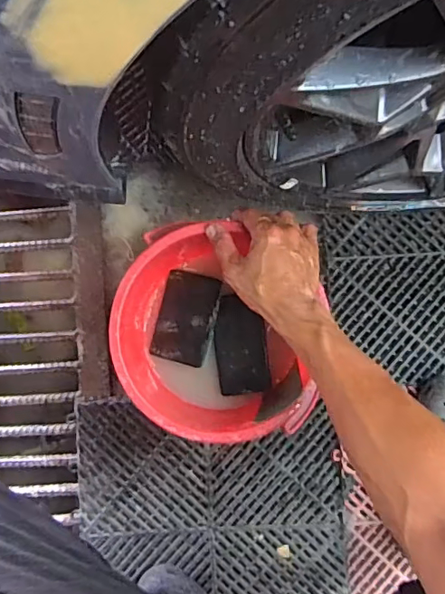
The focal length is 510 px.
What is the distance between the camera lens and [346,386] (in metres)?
0.45

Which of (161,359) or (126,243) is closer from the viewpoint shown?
(161,359)

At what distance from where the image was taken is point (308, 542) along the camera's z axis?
2.566 ft

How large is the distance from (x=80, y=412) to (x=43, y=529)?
10.31 inches

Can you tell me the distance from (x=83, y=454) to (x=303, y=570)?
1.260 feet

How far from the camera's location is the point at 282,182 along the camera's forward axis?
1.988 ft

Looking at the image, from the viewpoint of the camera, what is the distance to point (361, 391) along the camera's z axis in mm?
436

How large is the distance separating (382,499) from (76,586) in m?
0.32

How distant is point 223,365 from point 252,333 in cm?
5.7

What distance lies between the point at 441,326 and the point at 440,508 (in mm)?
482

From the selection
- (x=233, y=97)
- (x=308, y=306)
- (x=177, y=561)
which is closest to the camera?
(x=233, y=97)

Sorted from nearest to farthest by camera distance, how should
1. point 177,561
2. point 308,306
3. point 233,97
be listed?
point 233,97 → point 308,306 → point 177,561

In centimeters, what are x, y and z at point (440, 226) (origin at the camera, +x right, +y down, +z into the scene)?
(34.0, -10.9, 81.3)

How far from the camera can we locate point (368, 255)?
0.81m

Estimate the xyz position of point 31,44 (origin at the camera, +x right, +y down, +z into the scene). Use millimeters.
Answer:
(-101, -133, 273)

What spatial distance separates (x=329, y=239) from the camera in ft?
2.64

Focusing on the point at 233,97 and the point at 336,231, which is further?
the point at 336,231

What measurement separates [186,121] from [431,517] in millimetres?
355

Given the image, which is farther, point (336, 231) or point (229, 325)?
point (336, 231)

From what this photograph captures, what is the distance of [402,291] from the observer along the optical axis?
31.68 inches

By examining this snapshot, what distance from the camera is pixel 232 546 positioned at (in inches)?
31.13

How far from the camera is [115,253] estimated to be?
82.2 centimetres

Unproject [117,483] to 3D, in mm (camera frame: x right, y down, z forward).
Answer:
(-165, 292, 793)
